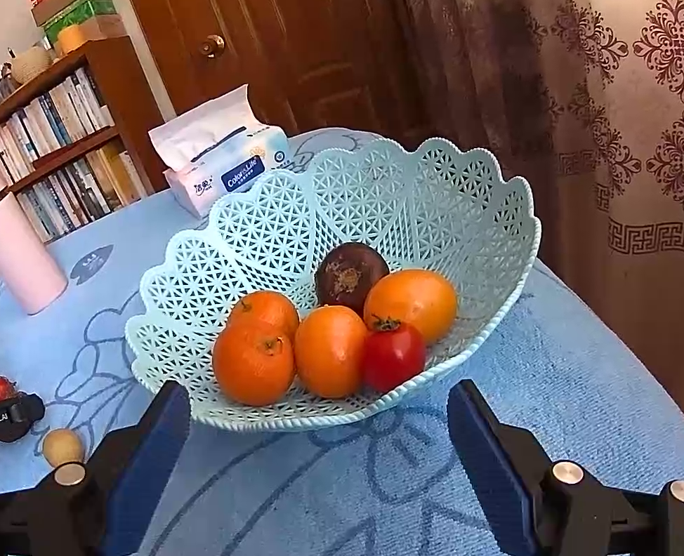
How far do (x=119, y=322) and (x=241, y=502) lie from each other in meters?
0.202

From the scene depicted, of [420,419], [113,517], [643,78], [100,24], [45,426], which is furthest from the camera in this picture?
[100,24]

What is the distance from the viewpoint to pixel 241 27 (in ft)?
3.589

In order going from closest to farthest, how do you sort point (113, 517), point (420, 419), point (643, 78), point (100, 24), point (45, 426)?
1. point (113, 517)
2. point (420, 419)
3. point (45, 426)
4. point (643, 78)
5. point (100, 24)

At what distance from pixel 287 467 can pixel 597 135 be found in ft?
2.245

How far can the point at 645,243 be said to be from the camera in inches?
20.61

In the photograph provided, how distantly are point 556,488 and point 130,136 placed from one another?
1255 mm

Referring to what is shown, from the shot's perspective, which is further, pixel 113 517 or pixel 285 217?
pixel 285 217

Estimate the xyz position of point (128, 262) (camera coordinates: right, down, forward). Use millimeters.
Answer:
(-211, -16, 391)

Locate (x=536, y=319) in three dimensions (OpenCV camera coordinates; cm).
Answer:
(9.6, 2.1, 19.8)

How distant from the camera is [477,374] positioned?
186mm

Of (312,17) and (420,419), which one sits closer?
(420,419)

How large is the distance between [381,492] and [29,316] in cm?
42.2

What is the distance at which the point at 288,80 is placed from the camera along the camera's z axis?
1.186 m

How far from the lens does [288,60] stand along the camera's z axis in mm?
1156

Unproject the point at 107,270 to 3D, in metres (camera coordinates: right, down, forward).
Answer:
(-0.239, -0.007, 0.394)

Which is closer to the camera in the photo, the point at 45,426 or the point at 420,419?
the point at 420,419

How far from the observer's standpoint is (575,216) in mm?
821

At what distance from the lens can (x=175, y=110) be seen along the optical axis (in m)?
1.230

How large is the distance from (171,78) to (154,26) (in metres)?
0.188

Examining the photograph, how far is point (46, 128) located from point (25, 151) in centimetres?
13.5

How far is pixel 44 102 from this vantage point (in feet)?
3.373

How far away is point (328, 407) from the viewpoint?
0.606 ft
